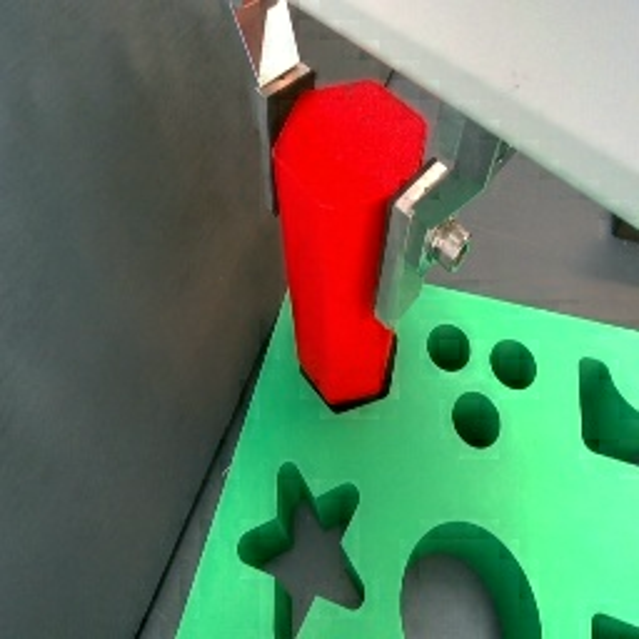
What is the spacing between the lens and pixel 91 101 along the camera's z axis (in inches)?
8.55

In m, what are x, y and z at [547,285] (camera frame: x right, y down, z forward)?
(0.166, -0.019, 0.273)

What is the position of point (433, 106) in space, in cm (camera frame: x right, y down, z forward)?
(11.6, -15.6, 37.4)

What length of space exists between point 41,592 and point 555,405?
249 millimetres

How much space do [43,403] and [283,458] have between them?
0.118 metres

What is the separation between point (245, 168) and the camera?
0.276 meters

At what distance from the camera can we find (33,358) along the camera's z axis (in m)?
0.187

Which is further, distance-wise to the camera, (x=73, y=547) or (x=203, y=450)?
(x=203, y=450)

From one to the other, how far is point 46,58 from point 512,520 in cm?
28.6

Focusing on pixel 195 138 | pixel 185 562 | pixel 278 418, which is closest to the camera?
pixel 278 418

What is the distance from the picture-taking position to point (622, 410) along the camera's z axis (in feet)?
0.611

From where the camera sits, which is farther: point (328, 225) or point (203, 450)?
point (203, 450)

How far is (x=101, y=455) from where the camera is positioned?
0.200m

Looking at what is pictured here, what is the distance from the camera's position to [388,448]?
0.606ft

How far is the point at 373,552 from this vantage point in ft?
0.543

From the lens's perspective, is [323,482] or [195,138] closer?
[323,482]

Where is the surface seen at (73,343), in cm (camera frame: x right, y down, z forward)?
(-12.2, 0.8, 19.8)

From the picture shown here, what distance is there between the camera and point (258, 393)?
20.5 cm

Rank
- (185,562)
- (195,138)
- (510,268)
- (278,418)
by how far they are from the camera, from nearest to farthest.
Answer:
1. (278,418)
2. (185,562)
3. (195,138)
4. (510,268)

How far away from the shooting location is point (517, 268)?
0.927ft

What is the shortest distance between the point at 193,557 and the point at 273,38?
0.656 feet

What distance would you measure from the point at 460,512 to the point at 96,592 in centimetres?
17.7

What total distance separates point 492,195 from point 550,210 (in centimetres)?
4.3
